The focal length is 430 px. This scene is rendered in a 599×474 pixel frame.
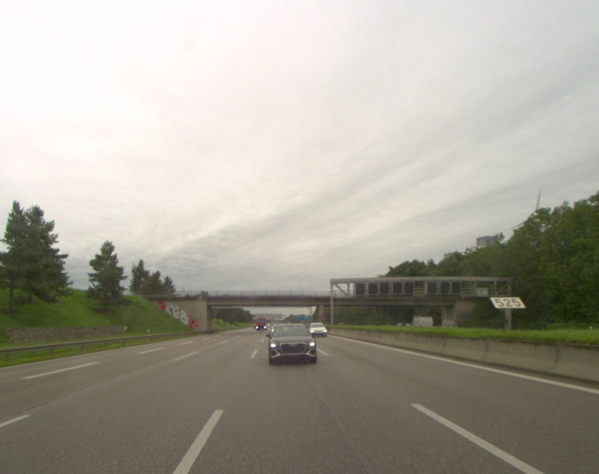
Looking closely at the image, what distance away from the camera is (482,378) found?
1134 centimetres

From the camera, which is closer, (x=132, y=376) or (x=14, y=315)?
(x=132, y=376)

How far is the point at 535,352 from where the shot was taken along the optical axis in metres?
11.6

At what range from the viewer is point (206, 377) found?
1273 centimetres

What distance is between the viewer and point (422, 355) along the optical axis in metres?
18.9

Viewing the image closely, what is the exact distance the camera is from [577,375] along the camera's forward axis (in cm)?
984

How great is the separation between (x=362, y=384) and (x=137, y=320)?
210 ft

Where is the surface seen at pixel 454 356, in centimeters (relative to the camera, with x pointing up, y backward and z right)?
(-459, -1620, 580)

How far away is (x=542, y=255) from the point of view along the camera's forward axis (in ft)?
225

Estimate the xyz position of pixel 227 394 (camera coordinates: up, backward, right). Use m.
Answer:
(-3.72, -9.57, -1.74)

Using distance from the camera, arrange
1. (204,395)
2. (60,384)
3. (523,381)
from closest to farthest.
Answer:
(204,395) → (523,381) → (60,384)

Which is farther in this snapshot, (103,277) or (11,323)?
(103,277)

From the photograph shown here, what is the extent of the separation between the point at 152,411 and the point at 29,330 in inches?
1428

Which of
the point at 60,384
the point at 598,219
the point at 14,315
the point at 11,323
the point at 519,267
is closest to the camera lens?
the point at 60,384

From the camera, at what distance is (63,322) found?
1797 inches

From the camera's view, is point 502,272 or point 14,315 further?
point 502,272

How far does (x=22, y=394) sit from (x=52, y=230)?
44.1 metres

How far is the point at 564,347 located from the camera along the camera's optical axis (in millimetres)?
10792

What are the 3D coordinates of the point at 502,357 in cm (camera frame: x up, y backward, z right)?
(-374, -1310, 611)

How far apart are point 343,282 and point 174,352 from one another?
43.0 meters

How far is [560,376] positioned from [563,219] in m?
66.5

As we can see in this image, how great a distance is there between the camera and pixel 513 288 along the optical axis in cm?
6777

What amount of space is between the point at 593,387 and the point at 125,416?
965cm
